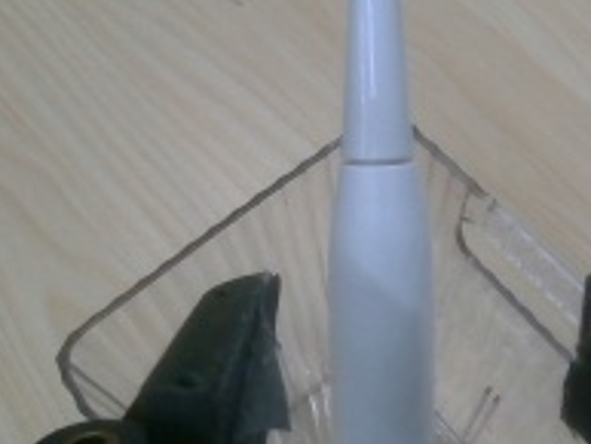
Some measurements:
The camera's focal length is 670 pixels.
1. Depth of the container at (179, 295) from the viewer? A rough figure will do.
around 15cm
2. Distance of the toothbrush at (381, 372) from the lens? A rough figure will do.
around 13cm
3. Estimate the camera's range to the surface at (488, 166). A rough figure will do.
around 28cm
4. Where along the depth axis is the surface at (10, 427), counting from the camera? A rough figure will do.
around 24cm
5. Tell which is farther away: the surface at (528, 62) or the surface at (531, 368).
the surface at (528, 62)
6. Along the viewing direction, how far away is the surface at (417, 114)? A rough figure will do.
around 30cm
